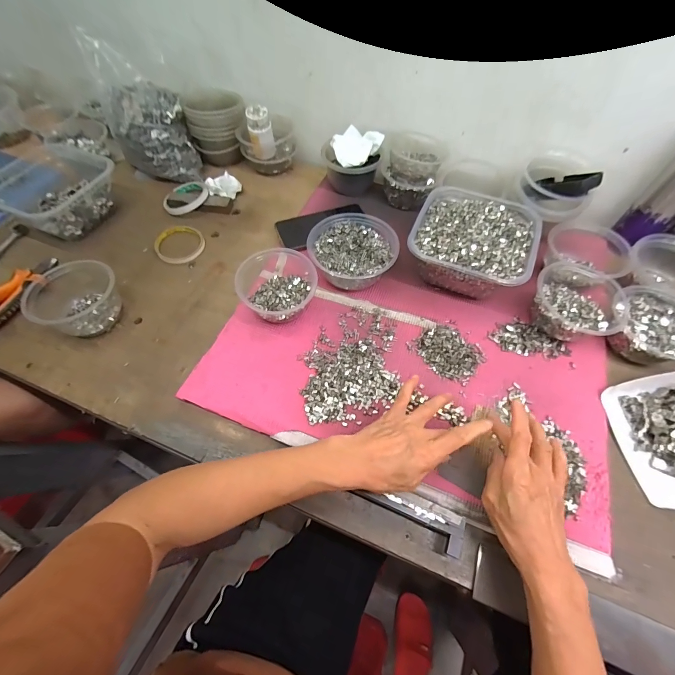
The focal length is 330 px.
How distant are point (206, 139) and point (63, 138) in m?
0.285

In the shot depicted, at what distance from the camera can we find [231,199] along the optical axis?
2.098 feet

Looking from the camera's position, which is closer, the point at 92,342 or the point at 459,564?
the point at 459,564

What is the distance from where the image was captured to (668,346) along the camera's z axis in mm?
437

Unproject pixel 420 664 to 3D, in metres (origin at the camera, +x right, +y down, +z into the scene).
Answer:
(0.200, 0.789, 0.808)

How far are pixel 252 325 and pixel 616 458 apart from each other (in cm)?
49.6

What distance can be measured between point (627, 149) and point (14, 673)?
0.849 m

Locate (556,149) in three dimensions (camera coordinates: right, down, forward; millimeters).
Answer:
(343, -294, 523)

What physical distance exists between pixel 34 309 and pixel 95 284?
0.087m

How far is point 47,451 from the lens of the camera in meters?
0.749

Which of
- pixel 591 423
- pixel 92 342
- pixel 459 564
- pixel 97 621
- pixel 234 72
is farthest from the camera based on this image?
pixel 234 72

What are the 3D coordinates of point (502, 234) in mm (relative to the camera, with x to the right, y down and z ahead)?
(247, -154, 501)

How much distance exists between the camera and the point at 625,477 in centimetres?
39.3

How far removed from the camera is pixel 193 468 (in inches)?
13.05

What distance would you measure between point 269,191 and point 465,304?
449 millimetres

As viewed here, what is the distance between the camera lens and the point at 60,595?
0.719 ft

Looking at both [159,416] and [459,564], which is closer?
[459,564]

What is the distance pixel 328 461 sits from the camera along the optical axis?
0.324 metres

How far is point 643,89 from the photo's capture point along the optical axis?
472 mm

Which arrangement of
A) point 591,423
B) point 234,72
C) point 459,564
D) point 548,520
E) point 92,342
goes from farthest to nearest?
point 234,72 > point 92,342 > point 591,423 > point 459,564 > point 548,520

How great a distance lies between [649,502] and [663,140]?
50.7 cm

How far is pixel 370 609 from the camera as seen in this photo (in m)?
0.896

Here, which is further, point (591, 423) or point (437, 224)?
point (437, 224)
